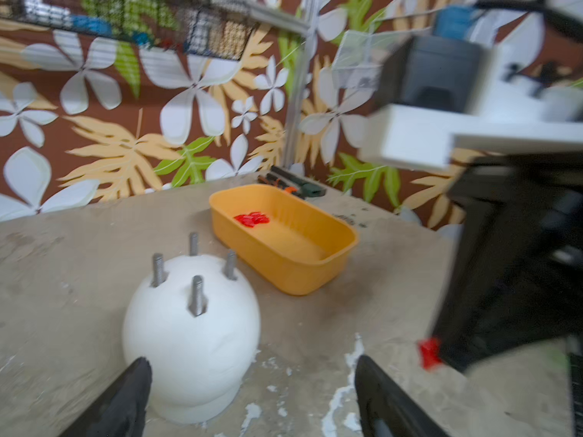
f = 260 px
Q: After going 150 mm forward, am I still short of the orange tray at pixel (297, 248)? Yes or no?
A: yes
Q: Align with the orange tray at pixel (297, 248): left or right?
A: right
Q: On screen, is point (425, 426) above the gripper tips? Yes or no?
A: no
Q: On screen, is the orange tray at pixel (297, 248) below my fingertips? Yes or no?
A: no
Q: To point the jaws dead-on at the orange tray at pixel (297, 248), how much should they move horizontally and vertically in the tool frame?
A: 77 mm to the right, then 157 mm down
